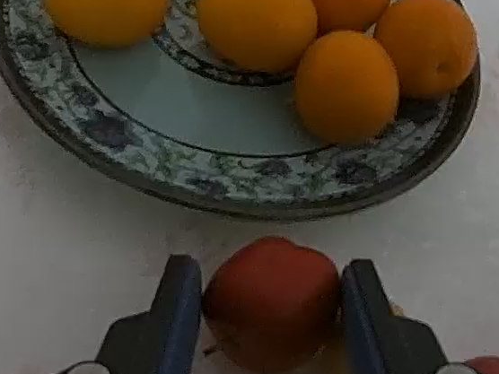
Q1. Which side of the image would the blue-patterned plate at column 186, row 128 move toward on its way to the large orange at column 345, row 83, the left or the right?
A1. right

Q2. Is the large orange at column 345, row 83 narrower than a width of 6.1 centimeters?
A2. yes

